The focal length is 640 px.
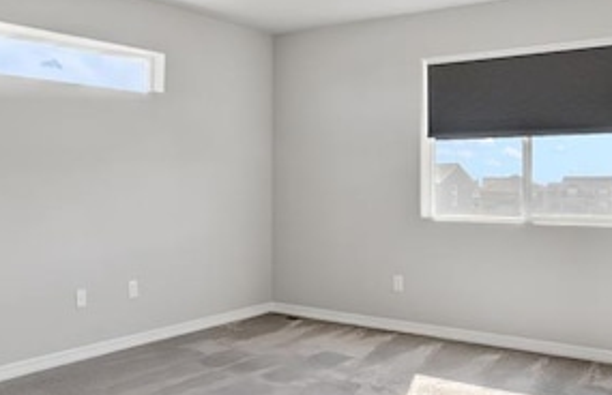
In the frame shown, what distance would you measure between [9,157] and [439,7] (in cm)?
329

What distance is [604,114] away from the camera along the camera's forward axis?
4.39 metres

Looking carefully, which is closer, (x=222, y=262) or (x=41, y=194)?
(x=41, y=194)

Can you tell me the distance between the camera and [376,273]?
5414mm

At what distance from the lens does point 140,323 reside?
4849 millimetres

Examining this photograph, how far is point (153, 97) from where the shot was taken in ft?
16.2

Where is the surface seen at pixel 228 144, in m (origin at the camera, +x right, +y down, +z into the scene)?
(-0.67, -0.46, 5.59)

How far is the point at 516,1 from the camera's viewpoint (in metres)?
4.69

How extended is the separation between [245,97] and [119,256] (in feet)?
6.17

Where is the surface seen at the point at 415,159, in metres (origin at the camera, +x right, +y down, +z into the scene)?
(0.90, -0.31, 5.18)

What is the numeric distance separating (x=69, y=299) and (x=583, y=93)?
384cm

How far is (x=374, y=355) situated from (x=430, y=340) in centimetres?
64

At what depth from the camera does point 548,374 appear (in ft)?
13.3

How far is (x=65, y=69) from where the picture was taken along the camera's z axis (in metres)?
4.39

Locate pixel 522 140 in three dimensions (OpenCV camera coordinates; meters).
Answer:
(1.64, -0.43, 4.78)

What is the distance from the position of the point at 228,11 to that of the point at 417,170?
6.57 feet

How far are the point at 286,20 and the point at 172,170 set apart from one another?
5.29 ft

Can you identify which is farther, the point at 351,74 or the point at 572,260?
the point at 351,74

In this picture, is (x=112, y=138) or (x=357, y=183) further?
(x=357, y=183)

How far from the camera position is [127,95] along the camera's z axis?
187 inches

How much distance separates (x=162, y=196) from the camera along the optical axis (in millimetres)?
4999
